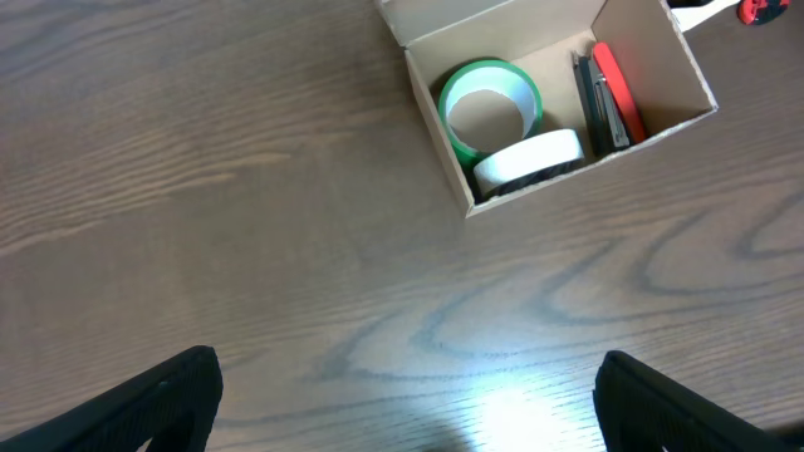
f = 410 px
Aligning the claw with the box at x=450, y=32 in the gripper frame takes 36mm to the right and 69mm up.
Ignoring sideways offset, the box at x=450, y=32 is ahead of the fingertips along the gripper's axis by 287mm.
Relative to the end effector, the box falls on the right.
